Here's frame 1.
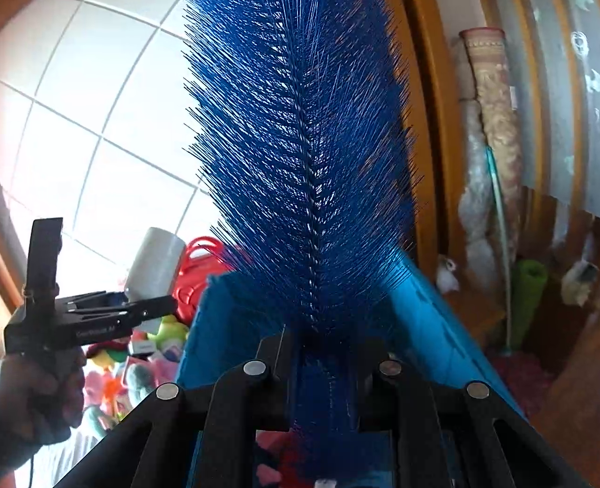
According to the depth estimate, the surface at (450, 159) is 0.88 metres from the camera.
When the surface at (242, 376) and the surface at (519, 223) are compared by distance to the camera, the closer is the surface at (242, 376).
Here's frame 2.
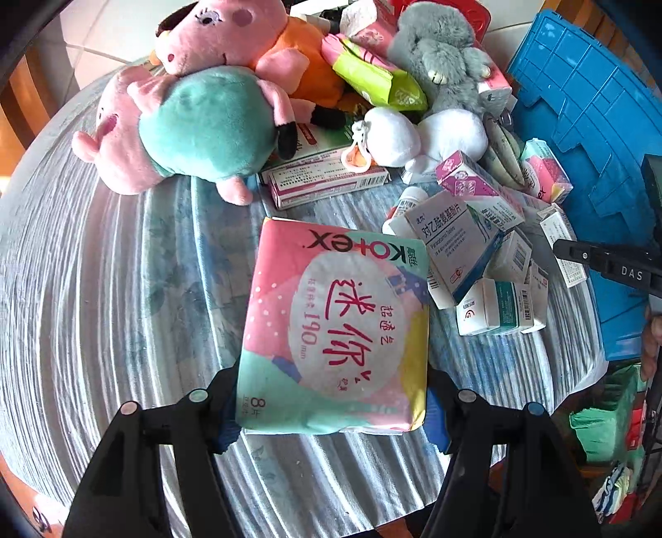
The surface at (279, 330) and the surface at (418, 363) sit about 0.05 metres from each other.
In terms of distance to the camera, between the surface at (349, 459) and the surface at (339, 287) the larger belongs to the surface at (349, 459).
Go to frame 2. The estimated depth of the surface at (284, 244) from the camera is 0.09 metres.
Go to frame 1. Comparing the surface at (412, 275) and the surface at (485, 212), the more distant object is the surface at (485, 212).
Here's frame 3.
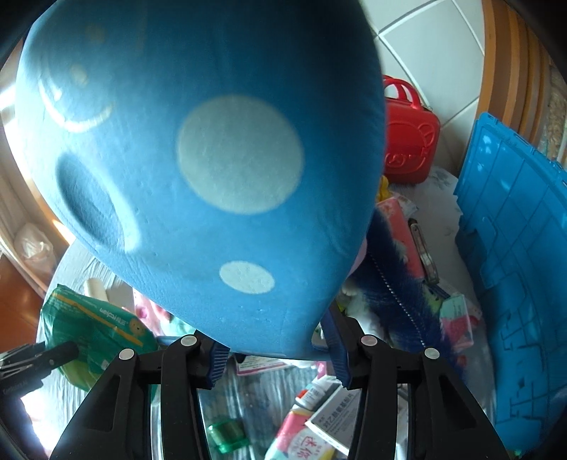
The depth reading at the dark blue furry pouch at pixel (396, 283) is 0.22 metres.
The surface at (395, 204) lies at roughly 0.27 metres from the camera.
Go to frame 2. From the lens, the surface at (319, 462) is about 0.15 metres away.
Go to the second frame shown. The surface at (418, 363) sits 0.08 metres from the camera.
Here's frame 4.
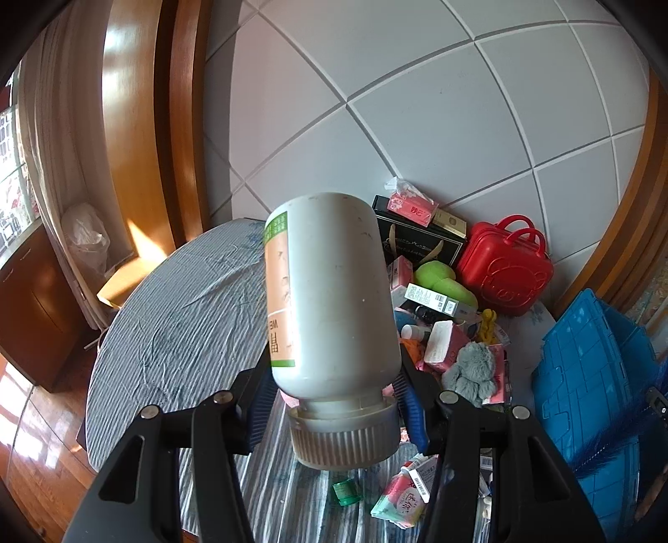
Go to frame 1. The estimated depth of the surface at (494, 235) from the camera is 1.02 metres.
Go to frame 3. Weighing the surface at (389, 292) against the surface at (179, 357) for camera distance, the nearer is the surface at (179, 357).
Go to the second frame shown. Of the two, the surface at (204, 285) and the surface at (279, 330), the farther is the surface at (204, 285).
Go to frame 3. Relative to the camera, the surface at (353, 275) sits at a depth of 0.23 metres.
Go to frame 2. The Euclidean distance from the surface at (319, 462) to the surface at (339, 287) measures 0.14 metres.
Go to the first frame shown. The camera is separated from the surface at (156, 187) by 0.90 metres.
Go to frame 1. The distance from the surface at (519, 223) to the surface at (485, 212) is 0.23 metres.
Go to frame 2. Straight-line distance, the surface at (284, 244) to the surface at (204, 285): 0.12 metres.
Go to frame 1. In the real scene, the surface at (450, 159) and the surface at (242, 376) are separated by 1.02 metres, point to point.
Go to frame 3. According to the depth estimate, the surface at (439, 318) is 0.25 metres from the camera.
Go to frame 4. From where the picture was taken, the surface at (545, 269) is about 0.55 metres away.
